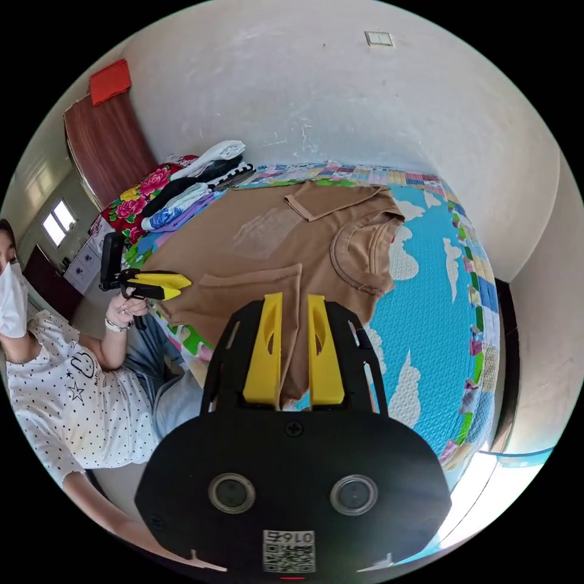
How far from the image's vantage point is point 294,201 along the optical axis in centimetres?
59.4

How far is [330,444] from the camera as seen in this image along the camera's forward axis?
1.58 inches

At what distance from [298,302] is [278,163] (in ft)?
4.123

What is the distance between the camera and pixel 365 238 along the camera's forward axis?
1.252 feet

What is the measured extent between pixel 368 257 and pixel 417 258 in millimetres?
119

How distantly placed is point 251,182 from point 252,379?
1195 millimetres

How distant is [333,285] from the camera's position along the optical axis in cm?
32.9

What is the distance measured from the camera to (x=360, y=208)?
46.9cm

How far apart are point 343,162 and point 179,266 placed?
108.7cm

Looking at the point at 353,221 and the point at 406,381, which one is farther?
the point at 353,221

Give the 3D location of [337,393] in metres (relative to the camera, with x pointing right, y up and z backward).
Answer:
(0.017, -0.038, -0.060)

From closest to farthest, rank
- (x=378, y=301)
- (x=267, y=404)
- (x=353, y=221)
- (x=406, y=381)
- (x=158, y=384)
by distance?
(x=267, y=404) → (x=406, y=381) → (x=378, y=301) → (x=353, y=221) → (x=158, y=384)

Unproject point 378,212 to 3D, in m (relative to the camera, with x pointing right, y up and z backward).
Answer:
(0.235, 0.233, -0.413)

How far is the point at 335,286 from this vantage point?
1.068ft

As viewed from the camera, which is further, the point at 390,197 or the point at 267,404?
the point at 390,197

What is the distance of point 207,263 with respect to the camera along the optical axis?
484mm

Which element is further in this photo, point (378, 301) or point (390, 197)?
point (390, 197)

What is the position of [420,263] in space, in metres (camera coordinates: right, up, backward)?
(0.276, 0.071, -0.312)

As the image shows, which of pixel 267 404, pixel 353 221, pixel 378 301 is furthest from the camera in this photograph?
pixel 353 221

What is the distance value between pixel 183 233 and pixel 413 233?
936mm

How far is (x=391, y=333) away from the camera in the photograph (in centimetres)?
25.4

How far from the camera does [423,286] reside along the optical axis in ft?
0.922

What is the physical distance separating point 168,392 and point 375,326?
2.217 feet
